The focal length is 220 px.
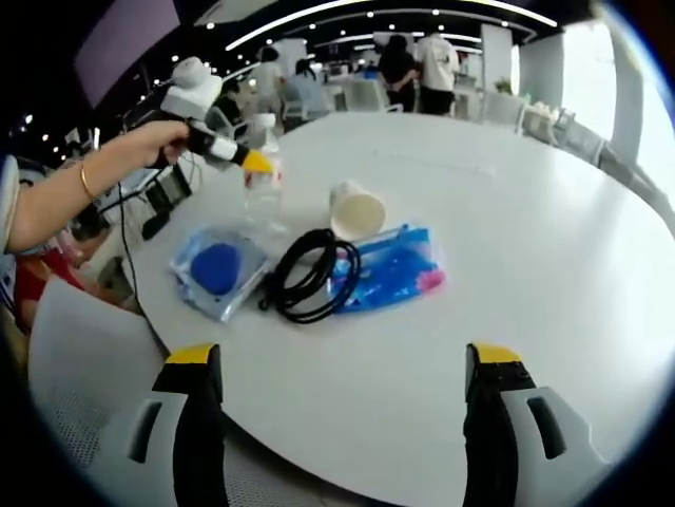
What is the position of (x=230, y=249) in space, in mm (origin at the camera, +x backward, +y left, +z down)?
(-300, 164, 1)

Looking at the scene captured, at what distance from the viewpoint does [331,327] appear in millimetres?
214

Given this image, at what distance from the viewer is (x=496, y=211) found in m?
0.310

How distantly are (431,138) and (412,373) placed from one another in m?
0.648

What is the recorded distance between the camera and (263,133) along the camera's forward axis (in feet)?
0.885

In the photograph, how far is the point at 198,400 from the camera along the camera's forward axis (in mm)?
53

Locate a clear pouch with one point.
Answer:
(218, 268)

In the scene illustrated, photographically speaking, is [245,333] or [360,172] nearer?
[245,333]

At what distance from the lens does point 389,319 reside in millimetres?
213

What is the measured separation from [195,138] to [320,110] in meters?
2.923

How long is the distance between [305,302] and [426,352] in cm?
13.7

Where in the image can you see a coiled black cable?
[309, 273]

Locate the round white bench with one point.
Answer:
[548,243]

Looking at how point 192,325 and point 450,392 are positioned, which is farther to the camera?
point 192,325

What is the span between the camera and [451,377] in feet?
0.519

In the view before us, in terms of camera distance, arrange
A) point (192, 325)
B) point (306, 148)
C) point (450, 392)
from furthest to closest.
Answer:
1. point (306, 148)
2. point (192, 325)
3. point (450, 392)

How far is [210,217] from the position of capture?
0.413 meters

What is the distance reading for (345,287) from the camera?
0.215 metres

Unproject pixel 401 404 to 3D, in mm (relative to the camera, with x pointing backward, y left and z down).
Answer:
(-151, -50, 130)

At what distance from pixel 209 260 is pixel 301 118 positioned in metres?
2.781
